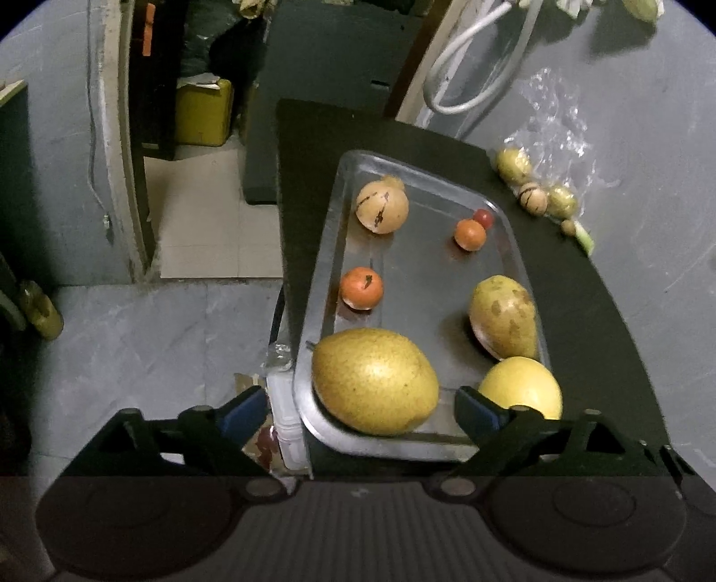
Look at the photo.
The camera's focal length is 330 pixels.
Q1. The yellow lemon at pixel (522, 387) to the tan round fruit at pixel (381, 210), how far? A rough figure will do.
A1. 7 inches

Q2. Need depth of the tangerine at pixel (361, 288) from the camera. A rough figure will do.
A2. 9 inches

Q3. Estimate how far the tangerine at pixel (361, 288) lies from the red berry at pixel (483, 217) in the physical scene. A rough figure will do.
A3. 8 inches

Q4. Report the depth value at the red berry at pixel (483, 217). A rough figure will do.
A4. 13 inches

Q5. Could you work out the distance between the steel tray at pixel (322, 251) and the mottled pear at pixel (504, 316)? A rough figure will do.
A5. 5 inches

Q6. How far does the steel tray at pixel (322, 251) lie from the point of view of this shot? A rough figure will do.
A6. 9 inches

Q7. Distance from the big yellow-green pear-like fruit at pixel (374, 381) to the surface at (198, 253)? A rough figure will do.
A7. 45 inches

